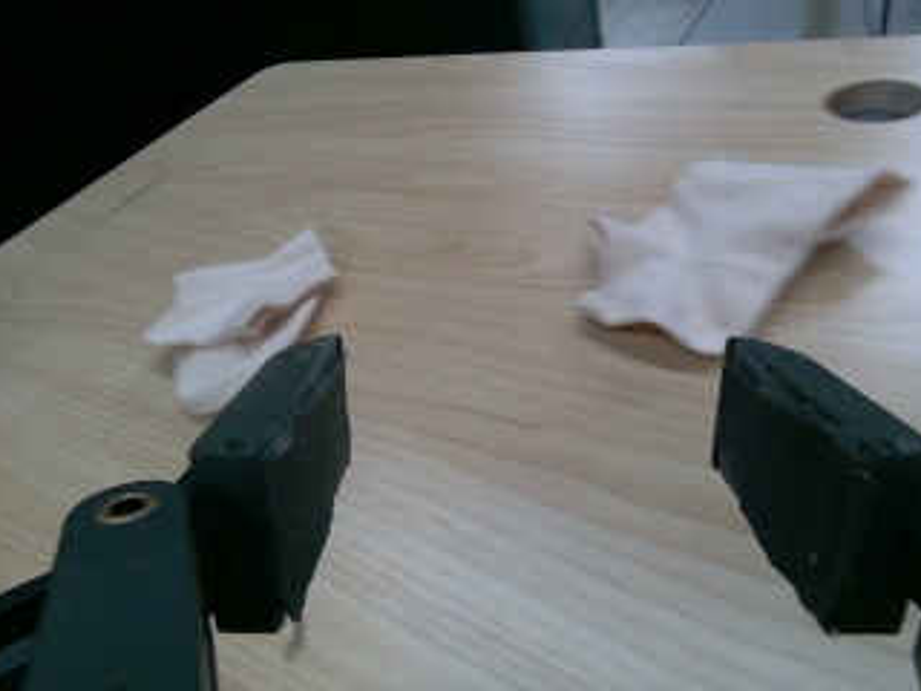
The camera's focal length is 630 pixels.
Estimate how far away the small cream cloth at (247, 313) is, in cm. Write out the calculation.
Actual size ≈ 9.1 cm
Edge pixels: (174, 355), (332, 266)
Size in the image = √((332 - 174)² + (355 - 266)²) = 181 px
Depth = focal length × actual size / size in the image = 630 × 9.1 / 181 = 31.7 cm
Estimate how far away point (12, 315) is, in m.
0.388
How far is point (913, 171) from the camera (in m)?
0.286
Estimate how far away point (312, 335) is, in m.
0.302
